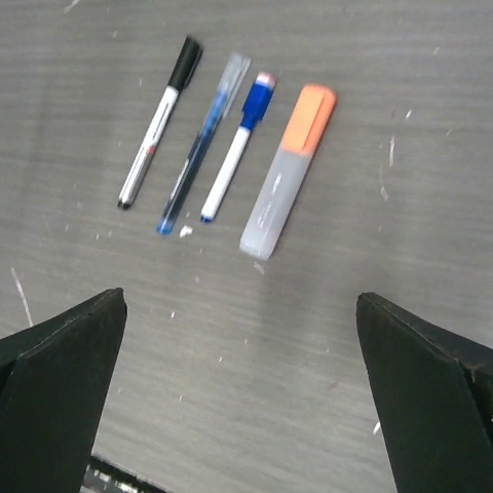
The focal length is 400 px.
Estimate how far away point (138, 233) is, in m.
0.319
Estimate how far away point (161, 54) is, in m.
0.321
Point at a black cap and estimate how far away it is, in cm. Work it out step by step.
Pixel: (192, 50)
Edges: (176, 89), (196, 40)
Span in the image = sqrt((196 - 176)^2 + (89 - 40)^2) = 53 px
Real span ≈ 3.9 cm
Depth = focal length * real span / span in the image = 400 * 3.9 / 53 = 29.4 cm
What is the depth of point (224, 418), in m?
0.283
